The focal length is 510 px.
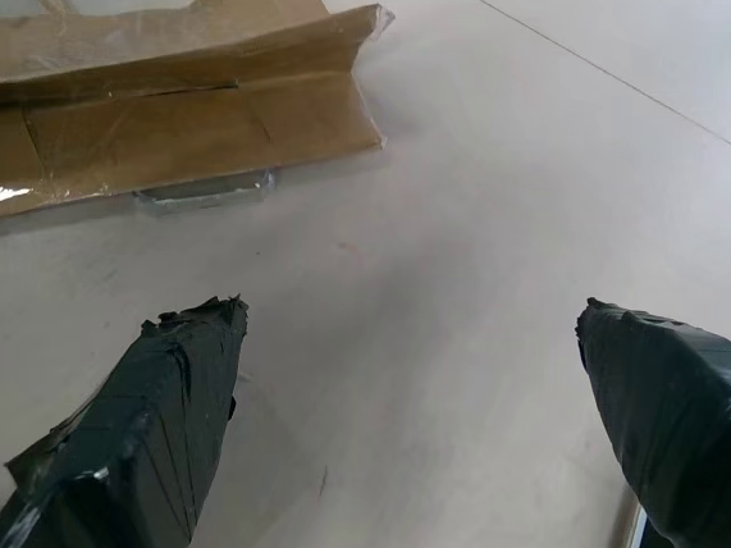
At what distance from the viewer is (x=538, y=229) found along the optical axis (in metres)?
0.220

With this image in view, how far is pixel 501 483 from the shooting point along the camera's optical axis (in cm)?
16.0

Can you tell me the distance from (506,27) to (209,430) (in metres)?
0.304

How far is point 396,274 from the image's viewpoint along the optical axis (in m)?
0.202

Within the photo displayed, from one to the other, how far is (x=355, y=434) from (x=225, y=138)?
5.48 inches

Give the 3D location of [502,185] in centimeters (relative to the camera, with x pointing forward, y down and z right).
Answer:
(23.3, -4.1, 6.3)

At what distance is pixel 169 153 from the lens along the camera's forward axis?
8.39 inches

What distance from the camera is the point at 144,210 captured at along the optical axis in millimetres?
204

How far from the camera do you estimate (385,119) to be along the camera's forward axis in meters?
0.254

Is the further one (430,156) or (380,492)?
(430,156)

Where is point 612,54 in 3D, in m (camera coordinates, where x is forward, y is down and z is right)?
(0.302, -0.132, 0.148)

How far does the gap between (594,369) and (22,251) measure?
19.4 cm

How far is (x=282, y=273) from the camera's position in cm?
19.5

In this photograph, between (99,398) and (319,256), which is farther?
(319,256)

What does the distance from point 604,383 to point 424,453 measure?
0.083 meters

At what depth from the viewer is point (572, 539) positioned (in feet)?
0.506

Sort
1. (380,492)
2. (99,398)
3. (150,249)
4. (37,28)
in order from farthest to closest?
(37,28) > (150,249) > (380,492) > (99,398)

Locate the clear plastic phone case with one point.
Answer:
[202,190]
